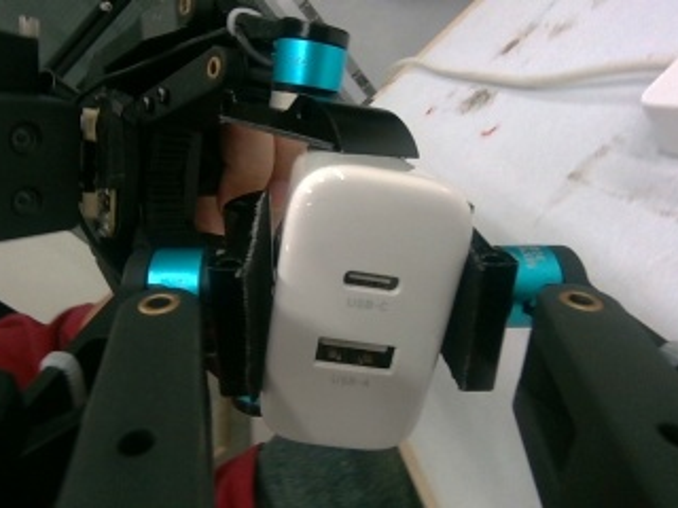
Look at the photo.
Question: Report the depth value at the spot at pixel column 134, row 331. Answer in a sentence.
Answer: I'd say 6.6 cm.

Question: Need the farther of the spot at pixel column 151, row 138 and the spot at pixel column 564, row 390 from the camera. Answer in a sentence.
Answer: That's the spot at pixel column 151, row 138.

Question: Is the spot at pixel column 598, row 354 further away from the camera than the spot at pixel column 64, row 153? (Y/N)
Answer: N

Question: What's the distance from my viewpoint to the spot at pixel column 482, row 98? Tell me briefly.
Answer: Roughly 36.0 cm.

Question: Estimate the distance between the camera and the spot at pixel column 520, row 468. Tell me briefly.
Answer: About 16.6 cm from the camera.

